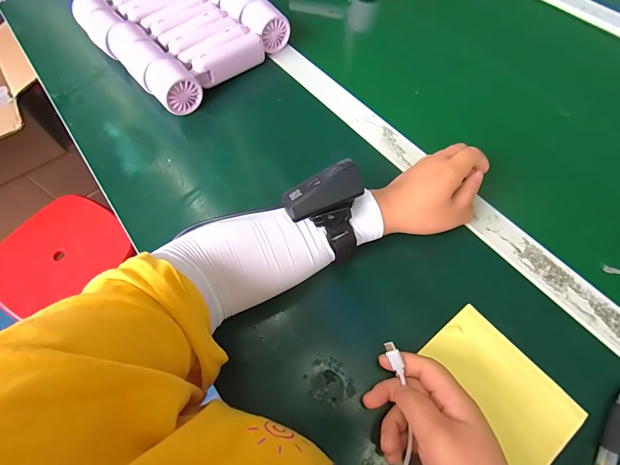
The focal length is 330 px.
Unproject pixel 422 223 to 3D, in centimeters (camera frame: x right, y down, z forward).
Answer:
(10.9, -0.9, 32.4)

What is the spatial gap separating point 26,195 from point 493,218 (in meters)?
1.238

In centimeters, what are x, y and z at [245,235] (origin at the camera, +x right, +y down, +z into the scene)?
(-5.7, 0.3, 29.3)

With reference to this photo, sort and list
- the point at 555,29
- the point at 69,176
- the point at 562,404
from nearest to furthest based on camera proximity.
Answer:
1. the point at 562,404
2. the point at 555,29
3. the point at 69,176

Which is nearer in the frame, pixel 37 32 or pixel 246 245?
pixel 246 245

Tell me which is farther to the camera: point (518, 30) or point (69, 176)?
point (69, 176)

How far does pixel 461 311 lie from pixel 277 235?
0.625 ft

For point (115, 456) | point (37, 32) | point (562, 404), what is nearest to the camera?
point (115, 456)

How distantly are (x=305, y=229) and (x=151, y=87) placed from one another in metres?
0.311

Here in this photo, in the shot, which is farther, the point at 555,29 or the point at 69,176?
the point at 69,176

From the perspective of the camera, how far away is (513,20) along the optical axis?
1.718 feet

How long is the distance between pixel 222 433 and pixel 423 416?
0.432ft

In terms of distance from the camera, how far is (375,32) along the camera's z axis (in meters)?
0.605

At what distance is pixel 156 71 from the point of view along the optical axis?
1.414 feet

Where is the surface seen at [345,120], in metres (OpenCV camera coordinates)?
(0.048, -0.150, 0.448)

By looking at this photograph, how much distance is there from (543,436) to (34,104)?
1.128 meters

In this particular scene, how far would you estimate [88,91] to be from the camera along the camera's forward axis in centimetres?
50.2

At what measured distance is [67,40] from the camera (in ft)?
1.831

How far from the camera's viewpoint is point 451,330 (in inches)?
12.30

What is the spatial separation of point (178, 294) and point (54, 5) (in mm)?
705

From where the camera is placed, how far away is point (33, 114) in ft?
2.689

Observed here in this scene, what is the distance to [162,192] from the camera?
1.363 feet

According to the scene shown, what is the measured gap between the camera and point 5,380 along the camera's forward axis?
0.466ft
